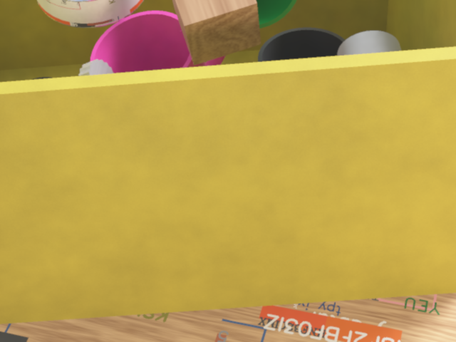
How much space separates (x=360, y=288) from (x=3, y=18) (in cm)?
41.2

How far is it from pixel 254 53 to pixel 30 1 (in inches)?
8.37

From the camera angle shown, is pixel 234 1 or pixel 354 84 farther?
pixel 234 1

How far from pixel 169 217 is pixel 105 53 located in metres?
0.148

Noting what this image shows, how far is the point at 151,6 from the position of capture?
2.537 feet

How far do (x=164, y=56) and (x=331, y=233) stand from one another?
19.8 centimetres

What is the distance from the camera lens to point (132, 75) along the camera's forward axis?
46.4cm

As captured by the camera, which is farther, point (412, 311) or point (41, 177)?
point (412, 311)

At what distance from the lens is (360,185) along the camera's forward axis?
52.5cm

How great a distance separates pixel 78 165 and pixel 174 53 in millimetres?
174

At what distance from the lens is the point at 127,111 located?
474 mm

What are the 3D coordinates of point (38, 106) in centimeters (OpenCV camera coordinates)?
(-10.5, -3.6, 46.9)

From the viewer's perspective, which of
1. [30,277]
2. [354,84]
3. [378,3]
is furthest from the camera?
[378,3]

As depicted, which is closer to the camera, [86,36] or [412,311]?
[412,311]

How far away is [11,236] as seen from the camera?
551mm

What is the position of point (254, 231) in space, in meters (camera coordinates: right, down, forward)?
(0.017, 0.040, 0.555)

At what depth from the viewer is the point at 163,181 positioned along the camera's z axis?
1.696 ft

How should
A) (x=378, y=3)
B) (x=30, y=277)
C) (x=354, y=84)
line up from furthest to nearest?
(x=378, y=3), (x=30, y=277), (x=354, y=84)

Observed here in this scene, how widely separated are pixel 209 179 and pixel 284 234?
73 mm

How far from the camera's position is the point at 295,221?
549mm

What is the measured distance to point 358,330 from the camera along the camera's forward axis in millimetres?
597

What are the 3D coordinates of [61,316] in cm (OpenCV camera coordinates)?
(-12.1, 10.6, 62.0)

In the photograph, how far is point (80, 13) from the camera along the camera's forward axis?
600mm
